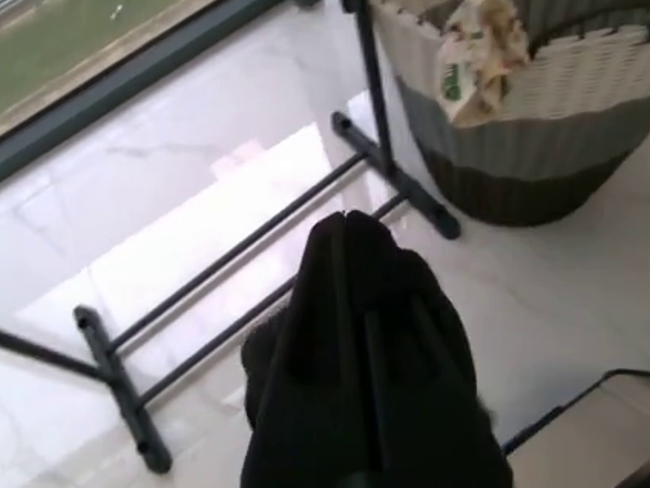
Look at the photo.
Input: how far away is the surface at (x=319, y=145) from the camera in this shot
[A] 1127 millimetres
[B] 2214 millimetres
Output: A
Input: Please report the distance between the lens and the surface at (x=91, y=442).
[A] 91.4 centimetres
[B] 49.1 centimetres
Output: A
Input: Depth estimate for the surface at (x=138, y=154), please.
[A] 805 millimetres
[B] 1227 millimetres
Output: B
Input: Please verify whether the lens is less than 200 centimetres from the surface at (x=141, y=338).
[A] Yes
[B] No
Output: A
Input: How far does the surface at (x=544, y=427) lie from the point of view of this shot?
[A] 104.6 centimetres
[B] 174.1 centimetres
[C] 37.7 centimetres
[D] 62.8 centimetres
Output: D
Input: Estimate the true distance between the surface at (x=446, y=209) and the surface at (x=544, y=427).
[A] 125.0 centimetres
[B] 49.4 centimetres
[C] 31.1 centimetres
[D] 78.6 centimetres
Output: B
